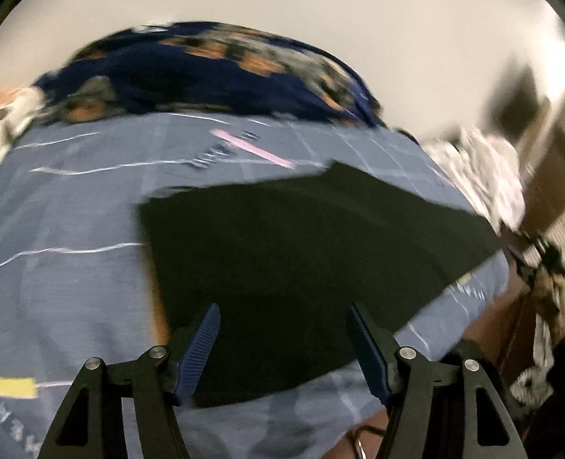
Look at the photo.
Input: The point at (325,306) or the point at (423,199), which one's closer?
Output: the point at (325,306)
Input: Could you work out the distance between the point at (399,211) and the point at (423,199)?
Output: 0.130 metres
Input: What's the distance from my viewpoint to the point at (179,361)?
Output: 0.066 metres
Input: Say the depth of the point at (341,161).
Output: 0.411 metres
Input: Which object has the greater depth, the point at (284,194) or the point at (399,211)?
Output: the point at (399,211)
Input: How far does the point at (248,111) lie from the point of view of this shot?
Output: 0.409 metres
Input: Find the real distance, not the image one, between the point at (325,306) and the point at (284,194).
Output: 0.139 metres
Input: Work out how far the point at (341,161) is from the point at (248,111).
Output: 0.198 metres
